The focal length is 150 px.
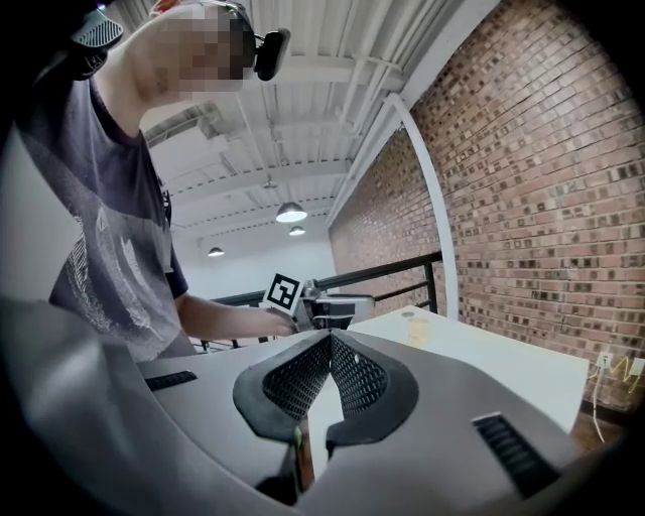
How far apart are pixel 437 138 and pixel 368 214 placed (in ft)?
4.973

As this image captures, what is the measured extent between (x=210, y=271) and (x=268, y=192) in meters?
3.468

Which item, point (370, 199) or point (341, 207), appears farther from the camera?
point (341, 207)

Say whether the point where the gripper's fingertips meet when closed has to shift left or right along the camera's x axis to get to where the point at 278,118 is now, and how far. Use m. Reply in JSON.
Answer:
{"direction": "left", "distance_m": 0.517}

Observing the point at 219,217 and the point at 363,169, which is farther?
the point at 219,217

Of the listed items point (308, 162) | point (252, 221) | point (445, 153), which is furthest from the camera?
point (252, 221)

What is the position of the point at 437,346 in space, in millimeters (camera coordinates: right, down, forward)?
(339, 268, 353)

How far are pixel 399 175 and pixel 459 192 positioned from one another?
2.374 ft

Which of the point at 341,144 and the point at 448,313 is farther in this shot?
the point at 341,144

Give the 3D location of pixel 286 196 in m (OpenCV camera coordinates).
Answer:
(-0.934, -1.520, 3.625)

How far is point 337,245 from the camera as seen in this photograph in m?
4.449

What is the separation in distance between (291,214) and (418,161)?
1718mm

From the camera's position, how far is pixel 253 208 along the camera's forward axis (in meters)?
3.899

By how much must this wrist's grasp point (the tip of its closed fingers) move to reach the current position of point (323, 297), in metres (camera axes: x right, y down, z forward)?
(0.006, 0.012, 0.129)

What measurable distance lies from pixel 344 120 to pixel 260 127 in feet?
3.026

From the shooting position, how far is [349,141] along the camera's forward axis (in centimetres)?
201.5

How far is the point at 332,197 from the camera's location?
425.1cm

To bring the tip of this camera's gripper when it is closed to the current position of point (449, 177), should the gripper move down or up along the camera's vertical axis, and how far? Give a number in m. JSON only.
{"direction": "up", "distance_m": 0.625}

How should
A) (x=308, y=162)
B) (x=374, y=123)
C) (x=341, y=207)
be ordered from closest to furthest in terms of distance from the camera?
1. (x=374, y=123)
2. (x=308, y=162)
3. (x=341, y=207)

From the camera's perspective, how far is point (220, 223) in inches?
152.43

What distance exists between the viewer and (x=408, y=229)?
1456 millimetres

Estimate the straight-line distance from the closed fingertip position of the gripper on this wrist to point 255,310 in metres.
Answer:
0.189

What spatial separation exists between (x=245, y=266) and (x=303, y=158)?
12.308 ft

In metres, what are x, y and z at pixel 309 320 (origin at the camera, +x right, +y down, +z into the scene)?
(-0.021, 0.095, 0.214)

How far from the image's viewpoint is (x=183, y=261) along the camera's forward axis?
166.83 inches

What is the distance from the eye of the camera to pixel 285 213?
212.4cm

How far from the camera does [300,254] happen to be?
4.813 meters
